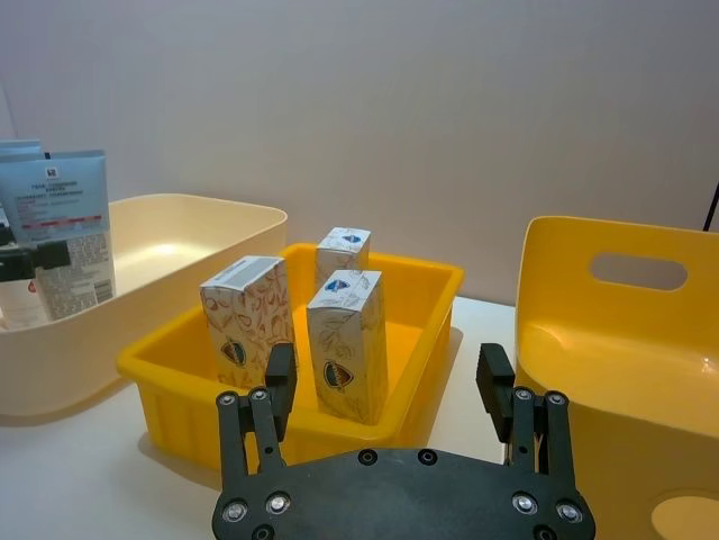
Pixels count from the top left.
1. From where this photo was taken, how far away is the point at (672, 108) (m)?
0.387 m
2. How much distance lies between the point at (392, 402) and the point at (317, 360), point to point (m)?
0.066 m
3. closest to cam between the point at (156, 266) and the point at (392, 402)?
the point at (392, 402)
